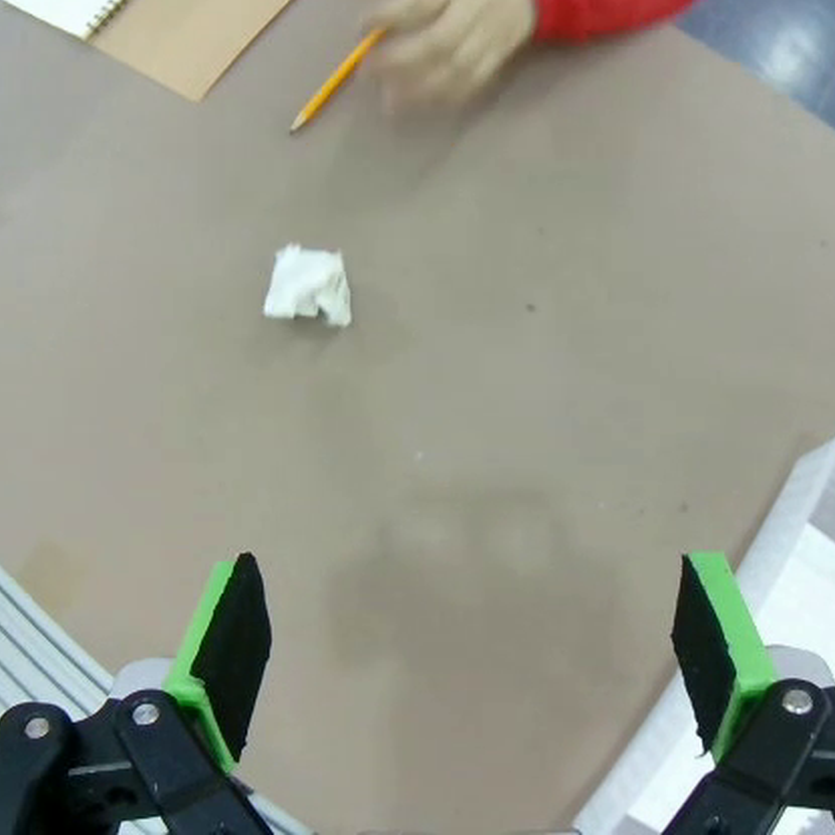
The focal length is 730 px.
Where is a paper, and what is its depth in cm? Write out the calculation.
Position in the image: (310, 282)
Edges: (271, 279), (349, 289)
Size in the image = √((349 - 271)² + (289 - 279)²) = 79 px
Real size ≈ 4.8 cm
Distance from the camera = focal length · real size / size in the image = 730 · 4.8 / 79 = 44.4 cm
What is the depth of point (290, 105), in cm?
47.8
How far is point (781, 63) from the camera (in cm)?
153.1
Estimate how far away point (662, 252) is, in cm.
46.0
